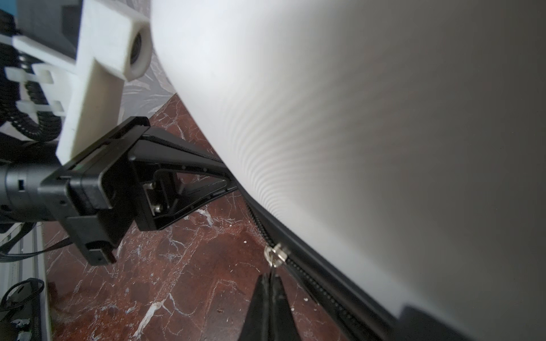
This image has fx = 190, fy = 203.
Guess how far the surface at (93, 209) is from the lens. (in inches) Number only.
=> 4.2
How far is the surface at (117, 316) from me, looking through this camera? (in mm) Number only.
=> 235
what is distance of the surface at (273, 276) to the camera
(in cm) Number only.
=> 8.9
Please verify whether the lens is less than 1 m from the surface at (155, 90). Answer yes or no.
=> yes
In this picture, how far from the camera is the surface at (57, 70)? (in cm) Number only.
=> 10.6
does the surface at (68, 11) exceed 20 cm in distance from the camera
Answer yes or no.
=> no
